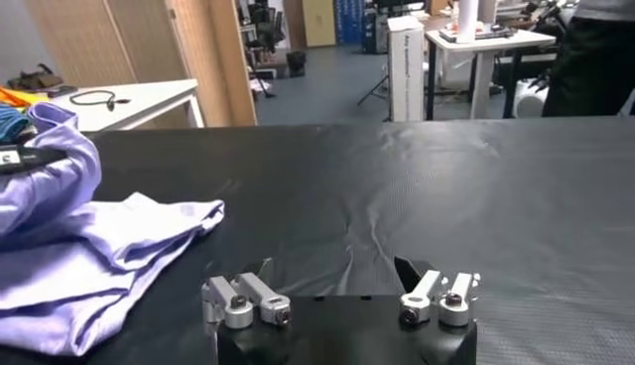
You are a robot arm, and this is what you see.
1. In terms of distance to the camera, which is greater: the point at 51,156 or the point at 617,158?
The point at 617,158.
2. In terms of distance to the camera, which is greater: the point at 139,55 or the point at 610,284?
The point at 139,55.
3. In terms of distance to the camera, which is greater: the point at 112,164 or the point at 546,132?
The point at 112,164.
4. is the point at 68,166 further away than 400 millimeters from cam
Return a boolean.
False
